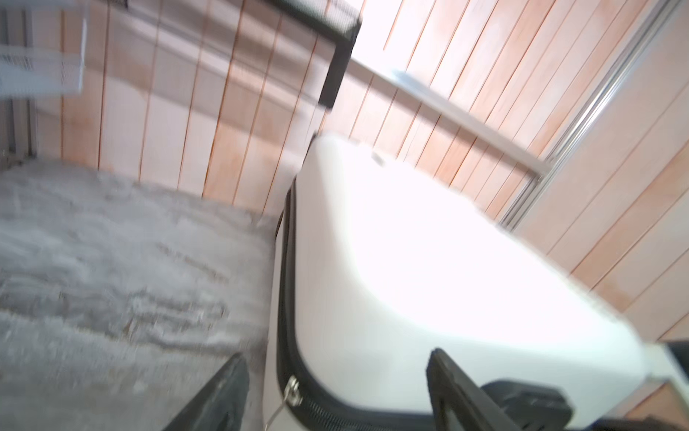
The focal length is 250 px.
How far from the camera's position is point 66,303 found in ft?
0.79

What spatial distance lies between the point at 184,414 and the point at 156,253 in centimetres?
35.8

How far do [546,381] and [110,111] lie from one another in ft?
2.27

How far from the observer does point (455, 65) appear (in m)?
0.61

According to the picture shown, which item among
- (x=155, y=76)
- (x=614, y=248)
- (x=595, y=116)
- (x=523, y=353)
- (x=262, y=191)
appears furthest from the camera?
(x=595, y=116)

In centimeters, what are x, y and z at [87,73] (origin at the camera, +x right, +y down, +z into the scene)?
(-44.2, -22.9, 41.9)

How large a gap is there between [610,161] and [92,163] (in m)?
1.23

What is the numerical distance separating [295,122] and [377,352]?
515mm

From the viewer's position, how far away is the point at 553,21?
2.079ft

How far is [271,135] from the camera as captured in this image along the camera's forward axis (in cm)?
55.3

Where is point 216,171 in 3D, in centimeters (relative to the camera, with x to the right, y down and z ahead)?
(-28.5, -9.1, 54.4)

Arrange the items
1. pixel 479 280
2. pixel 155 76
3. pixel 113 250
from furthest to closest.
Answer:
pixel 155 76 > pixel 113 250 > pixel 479 280

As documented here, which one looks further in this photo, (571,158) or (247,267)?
(571,158)

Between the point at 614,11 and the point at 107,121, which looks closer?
the point at 107,121

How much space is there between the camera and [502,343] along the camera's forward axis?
14.3cm

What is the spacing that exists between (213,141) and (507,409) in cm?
58.8

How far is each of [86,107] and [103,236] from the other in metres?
0.27

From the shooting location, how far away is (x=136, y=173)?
500 millimetres

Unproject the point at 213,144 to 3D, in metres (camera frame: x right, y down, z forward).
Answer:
(-0.278, -0.140, 0.523)

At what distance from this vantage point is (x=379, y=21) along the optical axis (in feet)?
1.74

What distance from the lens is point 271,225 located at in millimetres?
550

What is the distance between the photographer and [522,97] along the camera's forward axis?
69.5 cm
